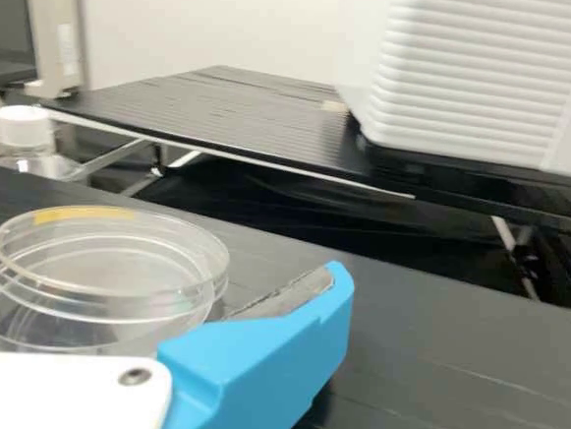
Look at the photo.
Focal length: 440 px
Query: Guess how far the spot at pixel x=200, y=183 is from the lens. [centimetres] Leave out the unit.
Result: 72.2
Query: At what distance from the camera does the spot at pixel x=266, y=198 appear in centimetres? Leave out the unit.
Result: 71.7
Query: quick check: the spot at pixel x=287, y=225 or the spot at pixel x=57, y=163 closer to cam?
Result: spot at pixel x=57, y=163
Query: Quick one: depth of the spot at pixel x=532, y=234 in centimetres? Leave out the unit.
Result: 59.2
